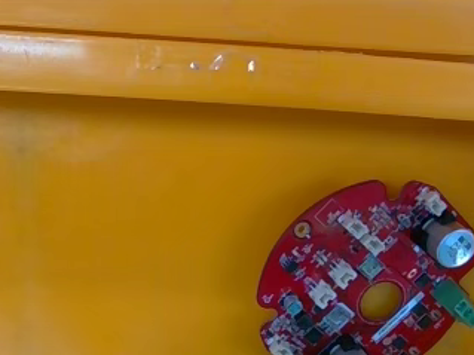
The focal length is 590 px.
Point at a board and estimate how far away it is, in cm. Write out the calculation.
Location: (367, 284)
Endpoints: (261, 341), (467, 224)
Size in the image = √((467 − 261)² + (341 − 224)²) = 237 px
Real size ≈ 9.0 cm
Depth = focal length × real size / size in the image = 590 × 9.0 / 237 = 22.4 cm
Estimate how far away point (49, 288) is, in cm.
23.8
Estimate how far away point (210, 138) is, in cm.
22.2
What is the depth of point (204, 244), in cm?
23.5
